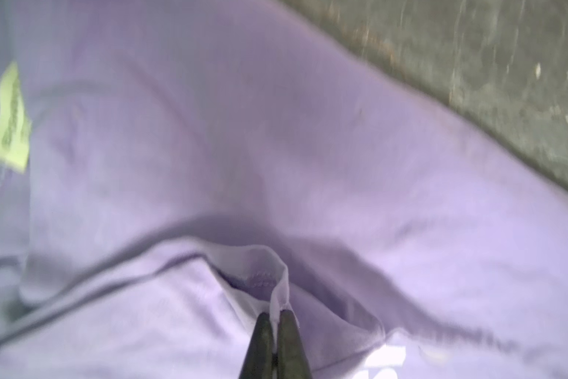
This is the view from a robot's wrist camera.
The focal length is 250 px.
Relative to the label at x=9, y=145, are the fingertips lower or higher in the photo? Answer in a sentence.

In the photo, the fingertips appear lower than the label at x=9, y=145.

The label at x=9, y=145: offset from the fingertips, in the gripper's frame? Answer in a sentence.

Go 10.9 cm to the left, 5.7 cm up and 3.9 cm forward.

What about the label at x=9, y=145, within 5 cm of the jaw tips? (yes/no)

No

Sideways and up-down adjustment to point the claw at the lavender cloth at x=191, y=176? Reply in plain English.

3.9 cm to the left and 4.1 cm up to line up with the lavender cloth at x=191, y=176.

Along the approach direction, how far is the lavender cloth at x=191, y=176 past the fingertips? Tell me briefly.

Approx. 4.7 cm.

